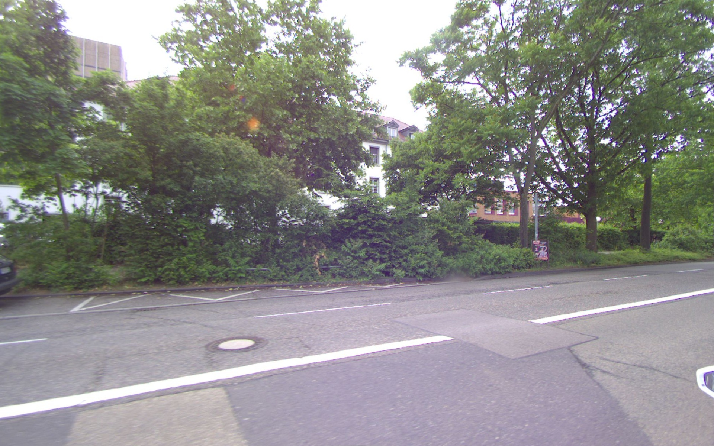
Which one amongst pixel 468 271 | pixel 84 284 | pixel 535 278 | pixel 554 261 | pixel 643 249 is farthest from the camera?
pixel 643 249

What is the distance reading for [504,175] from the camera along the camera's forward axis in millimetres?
16583

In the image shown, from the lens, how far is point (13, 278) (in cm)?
876

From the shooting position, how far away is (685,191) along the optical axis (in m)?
33.9

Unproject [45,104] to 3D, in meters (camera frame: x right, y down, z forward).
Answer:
(-9.31, -3.44, 10.84)

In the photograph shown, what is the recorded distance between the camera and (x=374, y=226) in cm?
1352

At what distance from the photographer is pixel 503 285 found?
10550mm

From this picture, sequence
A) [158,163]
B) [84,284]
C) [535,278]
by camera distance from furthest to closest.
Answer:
[535,278], [158,163], [84,284]

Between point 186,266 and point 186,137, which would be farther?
point 186,266

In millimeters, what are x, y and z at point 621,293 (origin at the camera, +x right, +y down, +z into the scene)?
(6110, 1527, 8552)

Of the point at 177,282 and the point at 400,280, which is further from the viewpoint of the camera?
the point at 400,280

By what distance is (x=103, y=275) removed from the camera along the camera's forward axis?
10187 millimetres

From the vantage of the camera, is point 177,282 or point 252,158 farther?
point 252,158

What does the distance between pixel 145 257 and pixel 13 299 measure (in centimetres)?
290

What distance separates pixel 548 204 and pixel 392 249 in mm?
12395

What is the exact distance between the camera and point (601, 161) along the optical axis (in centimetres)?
1961

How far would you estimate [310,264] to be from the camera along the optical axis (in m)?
12.3

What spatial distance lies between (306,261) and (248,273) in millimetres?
1868

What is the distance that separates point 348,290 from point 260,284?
2.75 m

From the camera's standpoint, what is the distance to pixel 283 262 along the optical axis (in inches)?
461

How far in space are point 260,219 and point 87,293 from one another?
4.88 meters

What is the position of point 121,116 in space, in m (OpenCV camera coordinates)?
(-6.75, -2.98, 10.36)

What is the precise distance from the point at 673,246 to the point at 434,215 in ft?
67.7
